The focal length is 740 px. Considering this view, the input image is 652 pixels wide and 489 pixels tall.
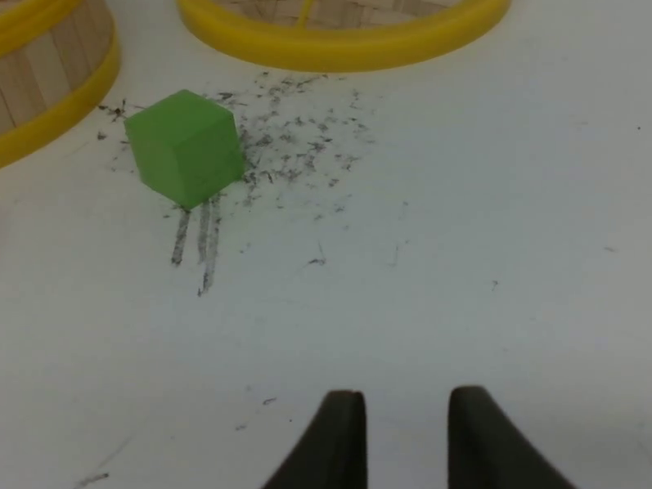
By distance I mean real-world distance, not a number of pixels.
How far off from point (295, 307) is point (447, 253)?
2.64 inches

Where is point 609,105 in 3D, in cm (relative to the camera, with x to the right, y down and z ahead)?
(14.5, -7.1, 37.4)

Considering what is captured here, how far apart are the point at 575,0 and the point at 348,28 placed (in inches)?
6.08

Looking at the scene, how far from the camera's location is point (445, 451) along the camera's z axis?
0.780ft

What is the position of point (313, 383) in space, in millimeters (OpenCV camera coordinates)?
(-4, 49, 262)

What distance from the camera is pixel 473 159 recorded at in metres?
0.350

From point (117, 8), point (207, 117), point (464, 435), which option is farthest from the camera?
point (117, 8)

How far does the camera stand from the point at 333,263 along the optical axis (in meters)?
0.306

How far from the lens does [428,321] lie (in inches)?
10.96

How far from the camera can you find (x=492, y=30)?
44.1 centimetres

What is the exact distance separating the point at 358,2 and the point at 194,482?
29.3 cm

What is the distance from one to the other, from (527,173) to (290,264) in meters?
0.119

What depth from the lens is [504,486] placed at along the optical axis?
3.27 inches

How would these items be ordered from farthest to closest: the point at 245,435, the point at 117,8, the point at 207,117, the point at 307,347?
1. the point at 117,8
2. the point at 207,117
3. the point at 307,347
4. the point at 245,435

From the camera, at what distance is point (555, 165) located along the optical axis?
1.122ft

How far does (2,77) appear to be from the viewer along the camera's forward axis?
353 mm

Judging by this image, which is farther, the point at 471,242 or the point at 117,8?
the point at 117,8

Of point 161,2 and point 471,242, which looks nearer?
point 471,242

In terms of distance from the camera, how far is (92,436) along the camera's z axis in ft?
0.836

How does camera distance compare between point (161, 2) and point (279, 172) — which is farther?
point (161, 2)

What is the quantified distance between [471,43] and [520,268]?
0.611 ft

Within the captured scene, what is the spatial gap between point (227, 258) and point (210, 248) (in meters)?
0.011

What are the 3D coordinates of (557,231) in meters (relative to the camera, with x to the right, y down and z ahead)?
(0.098, -0.005, 0.308)
